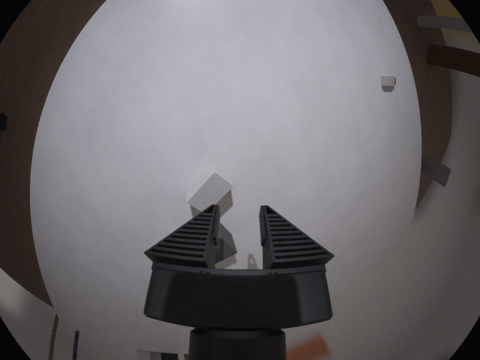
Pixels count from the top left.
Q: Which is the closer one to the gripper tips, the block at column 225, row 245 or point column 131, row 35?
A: the block at column 225, row 245
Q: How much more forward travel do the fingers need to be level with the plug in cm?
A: 15.7 cm
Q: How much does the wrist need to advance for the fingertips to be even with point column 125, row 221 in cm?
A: 1.8 cm
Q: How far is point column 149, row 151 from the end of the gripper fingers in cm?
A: 10.5 cm
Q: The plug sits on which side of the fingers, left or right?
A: right
